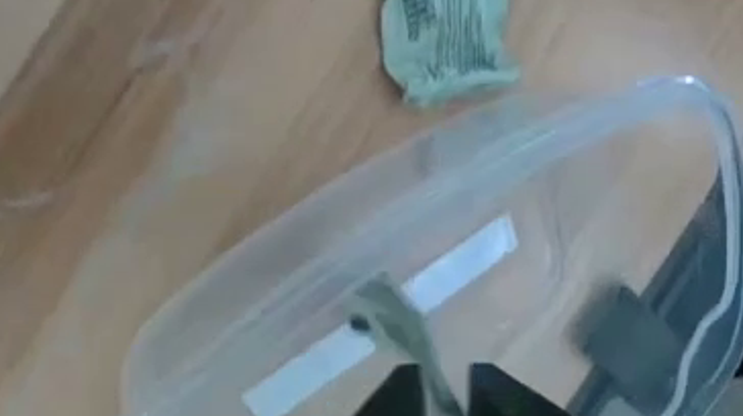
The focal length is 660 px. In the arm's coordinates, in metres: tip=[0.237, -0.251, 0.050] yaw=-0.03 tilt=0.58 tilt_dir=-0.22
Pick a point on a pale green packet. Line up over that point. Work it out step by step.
Pale green packet: at (392, 329)
Spot straight below the gripper: (310, 277)
Offset right in the picture ~ 0.021 m
Offset up in the picture ~ -0.019 m
Picture right, in the arm's axes = (cos(yaw), sin(yaw)) = (cos(-0.03), sin(-0.03)) = (1.000, -0.030)
Picture up, in the arm's axes = (-sin(yaw), cos(yaw)) = (0.030, 1.000)
Move = offset right * picture right + offset up * picture up = 0.021 * (1.000, -0.030) + (-0.019) * (0.030, 1.000) = (0.020, -0.020) m
Goal = tip + move = (0.237, -0.251) + (0.020, -0.020) = (0.257, -0.271) m
Length of the move = sqrt(0.020**2 + (-0.020)**2) = 0.028 m
Lined up before moving (within 0.02 m)? 0.028 >= 0.02, so no
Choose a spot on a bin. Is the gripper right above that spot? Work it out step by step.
Bin: at (619, 162)
Spot straight below the gripper: (310, 277)
Offset right in the picture ~ 0.099 m
Offset up in the picture ~ 0.010 m
Picture right, in the arm's axes = (cos(yaw), sin(yaw)) = (cos(-0.03), sin(-0.03)) = (1.000, -0.030)
Picture up, in the arm's axes = (-sin(yaw), cos(yaw)) = (0.030, 1.000)
Move = offset right * picture right + offset up * picture up = 0.099 * (1.000, -0.030) + 0.010 * (0.030, 1.000) = (0.099, 0.007) m
Goal = tip + move = (0.237, -0.251) + (0.099, 0.007) = (0.336, -0.244) m
Length of the move = sqrt(0.099**2 + 0.007**2) = 0.099 m
Lined up (within 0.02 m)? 0.099 >= 0.02, so no
